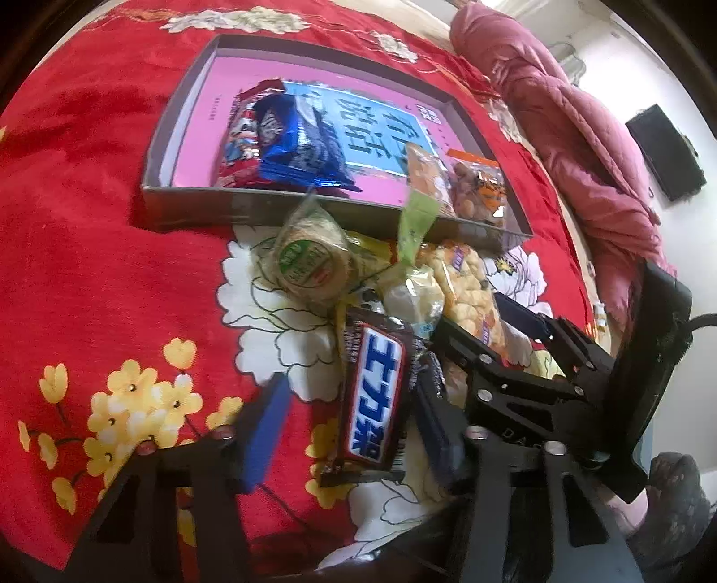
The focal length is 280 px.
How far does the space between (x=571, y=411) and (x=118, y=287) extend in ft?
0.712

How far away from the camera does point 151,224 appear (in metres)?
0.108

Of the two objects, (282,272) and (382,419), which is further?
(282,272)

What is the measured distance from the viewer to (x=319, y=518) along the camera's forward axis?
99 mm

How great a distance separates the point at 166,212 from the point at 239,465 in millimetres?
112

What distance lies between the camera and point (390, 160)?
20.2 centimetres

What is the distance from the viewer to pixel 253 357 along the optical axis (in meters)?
0.119

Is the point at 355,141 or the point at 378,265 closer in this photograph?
the point at 378,265

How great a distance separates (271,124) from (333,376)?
13.7 cm

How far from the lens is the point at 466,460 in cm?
6.7

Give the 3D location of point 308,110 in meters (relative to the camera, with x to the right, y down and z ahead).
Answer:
(-0.026, -0.118, 0.134)

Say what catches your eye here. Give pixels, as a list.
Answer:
- dark flat screen [667,152]
- crumpled pink quilt [582,134]

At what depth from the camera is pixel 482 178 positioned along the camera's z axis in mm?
204

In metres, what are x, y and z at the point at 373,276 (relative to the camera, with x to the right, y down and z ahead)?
(0.010, -0.015, 0.129)

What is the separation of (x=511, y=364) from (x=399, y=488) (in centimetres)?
13.3

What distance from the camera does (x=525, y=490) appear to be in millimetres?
60

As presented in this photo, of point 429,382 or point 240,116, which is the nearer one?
point 429,382

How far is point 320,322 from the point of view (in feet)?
0.461
